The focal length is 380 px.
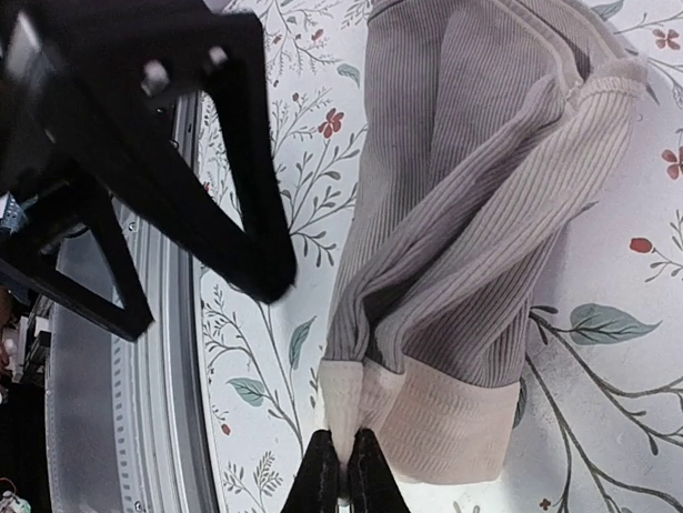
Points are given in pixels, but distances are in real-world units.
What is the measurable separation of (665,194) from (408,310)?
0.103m

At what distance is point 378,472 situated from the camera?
0.231 ft

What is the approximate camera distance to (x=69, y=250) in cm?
60.0

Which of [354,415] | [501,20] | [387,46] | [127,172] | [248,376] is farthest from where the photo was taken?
[248,376]

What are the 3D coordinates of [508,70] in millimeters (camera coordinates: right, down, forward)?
(72, -80, 139)

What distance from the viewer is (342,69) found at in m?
0.220

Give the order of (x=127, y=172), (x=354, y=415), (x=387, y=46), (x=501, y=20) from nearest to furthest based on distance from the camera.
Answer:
1. (x=127, y=172)
2. (x=354, y=415)
3. (x=501, y=20)
4. (x=387, y=46)

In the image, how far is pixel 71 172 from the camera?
0.134 m

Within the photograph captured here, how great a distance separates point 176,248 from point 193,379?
4.51 inches

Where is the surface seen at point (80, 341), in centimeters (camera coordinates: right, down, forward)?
(-35.5, 11.7, 42.2)

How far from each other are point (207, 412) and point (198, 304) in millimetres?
75

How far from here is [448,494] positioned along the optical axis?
4.69 inches

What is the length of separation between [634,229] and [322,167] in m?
0.157

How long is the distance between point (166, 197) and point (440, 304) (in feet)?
0.241

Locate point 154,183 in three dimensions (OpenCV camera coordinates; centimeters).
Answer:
(-3.6, -1.4, 6.6)

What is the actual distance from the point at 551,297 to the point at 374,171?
92 millimetres

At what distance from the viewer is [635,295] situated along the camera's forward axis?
9.9 cm

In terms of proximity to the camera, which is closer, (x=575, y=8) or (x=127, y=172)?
(x=127, y=172)

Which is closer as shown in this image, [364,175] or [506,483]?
[506,483]

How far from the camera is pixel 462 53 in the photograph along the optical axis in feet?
0.508

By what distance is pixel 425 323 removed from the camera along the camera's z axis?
10.3cm

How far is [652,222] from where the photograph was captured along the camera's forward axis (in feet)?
0.327
